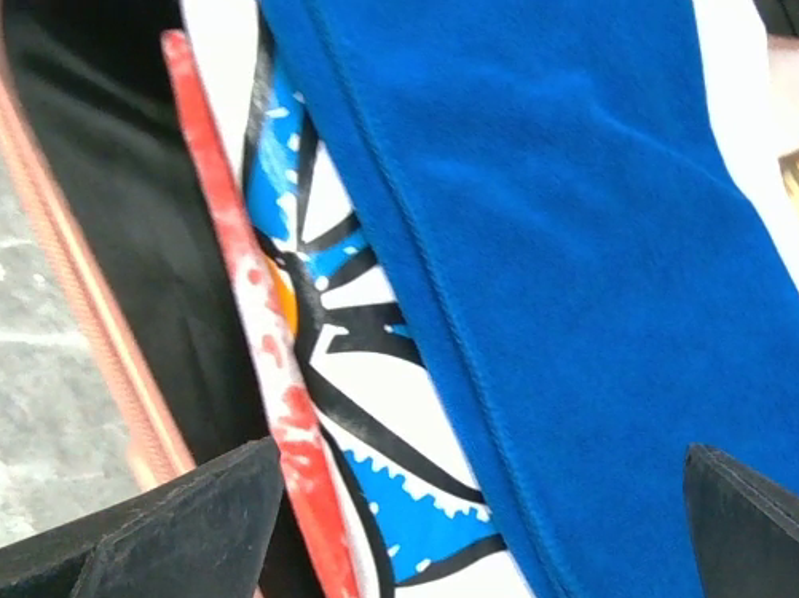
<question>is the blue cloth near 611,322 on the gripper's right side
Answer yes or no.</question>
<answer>Yes</answer>
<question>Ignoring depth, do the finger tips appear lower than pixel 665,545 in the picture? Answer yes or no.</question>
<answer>No.</answer>
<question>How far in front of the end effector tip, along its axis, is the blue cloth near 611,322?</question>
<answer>0.086 meters more.</answer>
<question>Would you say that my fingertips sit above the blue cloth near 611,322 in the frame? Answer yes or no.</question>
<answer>No.</answer>
